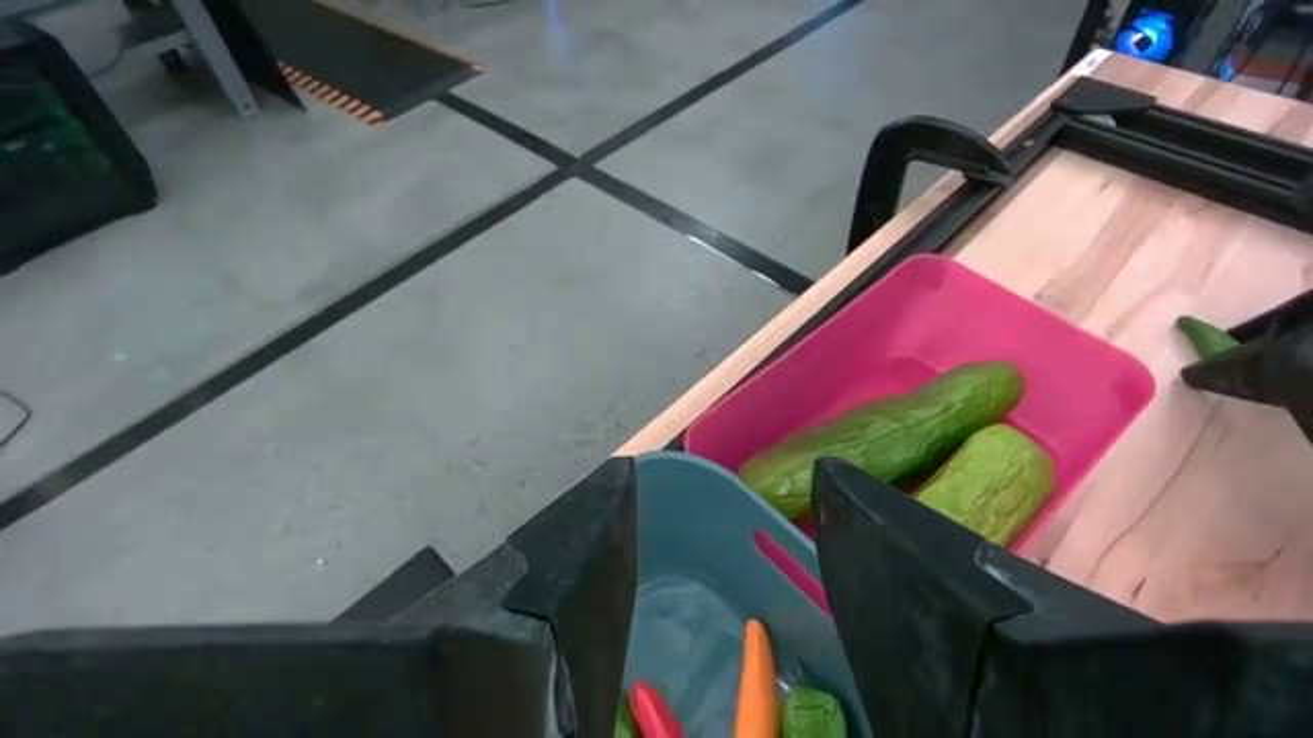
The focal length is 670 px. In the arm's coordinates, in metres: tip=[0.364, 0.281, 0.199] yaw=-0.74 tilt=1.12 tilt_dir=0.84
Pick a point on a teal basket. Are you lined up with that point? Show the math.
Teal basket: at (708, 616)
Going straight down, the gripper lands: below the picture
Offset right in the picture ≈ 0.003 m
Offset up in the picture ≈ 0.064 m
Picture right, in the arm's axes = (cos(yaw), sin(yaw)) = (cos(-0.74), sin(-0.74)) = (0.738, -0.674)
Picture up, in the arm's axes = (-sin(yaw), cos(yaw)) = (0.674, 0.738)
Move = offset right × picture right + offset up × picture up = 0.003 × (0.738, -0.674) + 0.064 × (0.674, 0.738) = (0.045, 0.045) m
New position = tip + move = (0.364, 0.281) + (0.045, 0.045) = (0.409, 0.326) m
Distance to move = √(0.045² + 0.045²) = 0.064 m
Lined up (within 0.02 m)? 0.064 ≥ 0.02, so no
